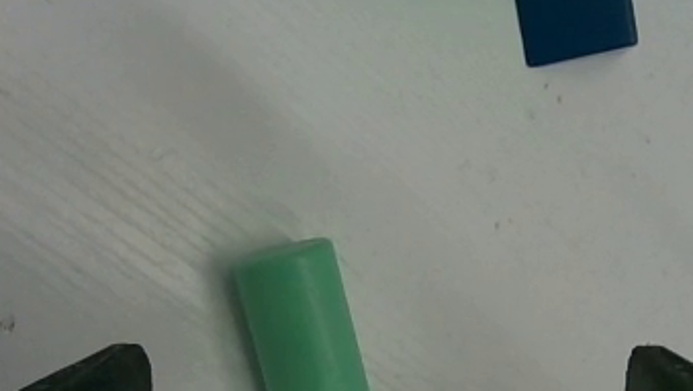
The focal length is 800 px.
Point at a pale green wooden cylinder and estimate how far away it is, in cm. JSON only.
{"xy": [305, 346], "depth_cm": 22.0}
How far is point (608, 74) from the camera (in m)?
0.32
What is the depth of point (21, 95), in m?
0.20
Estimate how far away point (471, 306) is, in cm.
28.5
